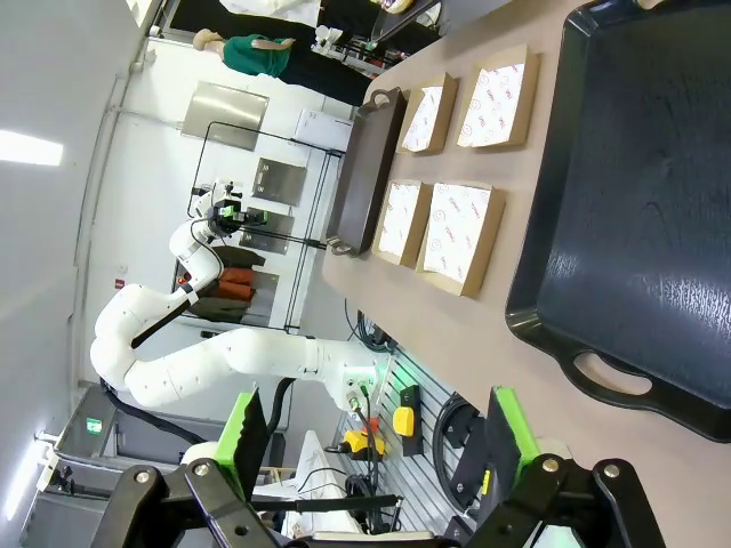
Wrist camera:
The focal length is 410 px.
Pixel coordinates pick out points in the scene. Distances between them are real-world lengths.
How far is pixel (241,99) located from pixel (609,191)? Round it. roughly 4.0m
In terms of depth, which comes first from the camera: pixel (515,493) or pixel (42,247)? pixel (515,493)
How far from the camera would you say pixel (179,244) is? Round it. roughly 1.0m
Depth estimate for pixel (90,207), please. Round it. roughly 3.2m
